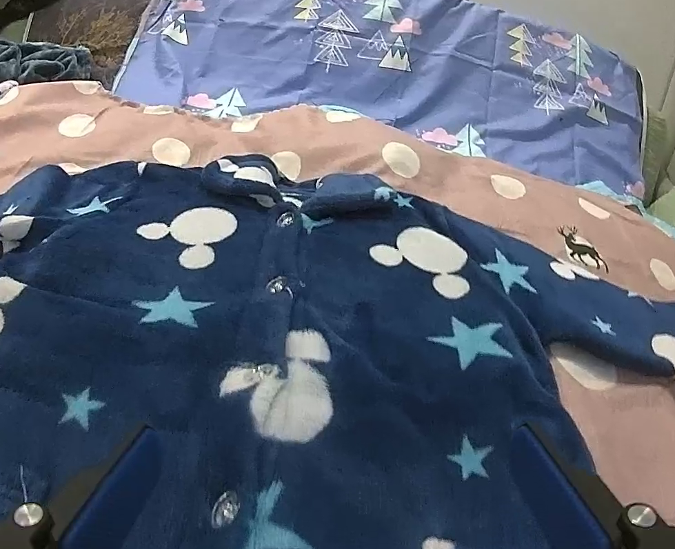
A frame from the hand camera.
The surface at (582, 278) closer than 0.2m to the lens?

no

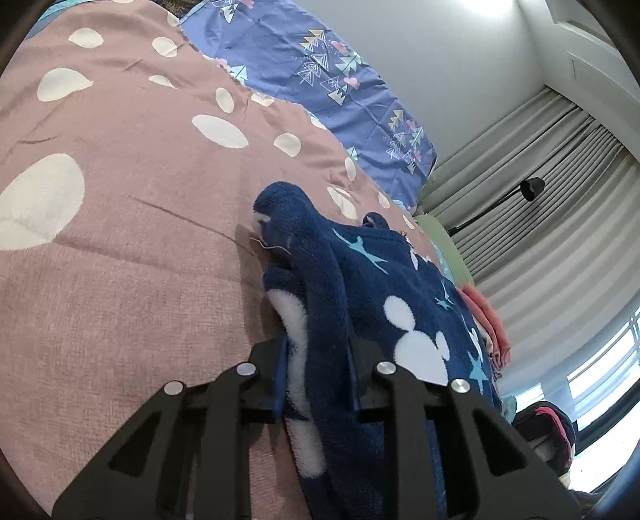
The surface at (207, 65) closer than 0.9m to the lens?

yes

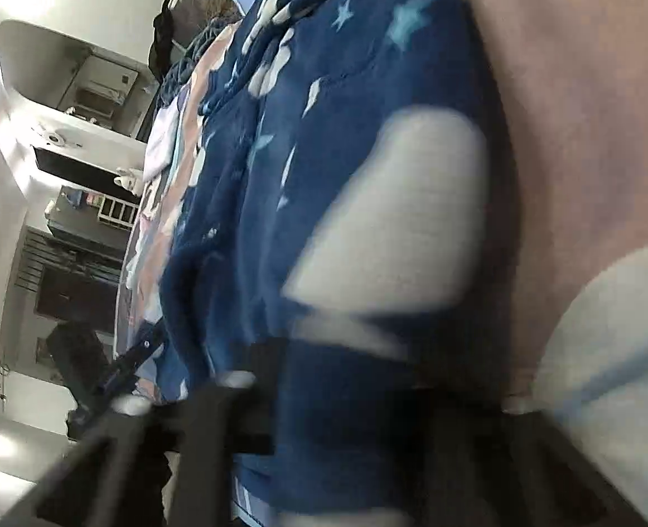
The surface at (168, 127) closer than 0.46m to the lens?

no

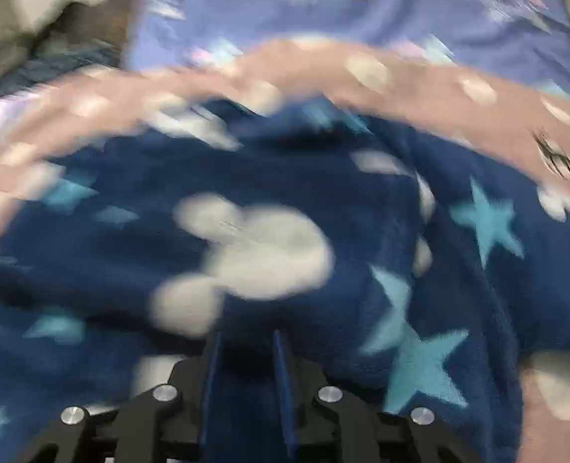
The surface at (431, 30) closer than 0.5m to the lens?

no

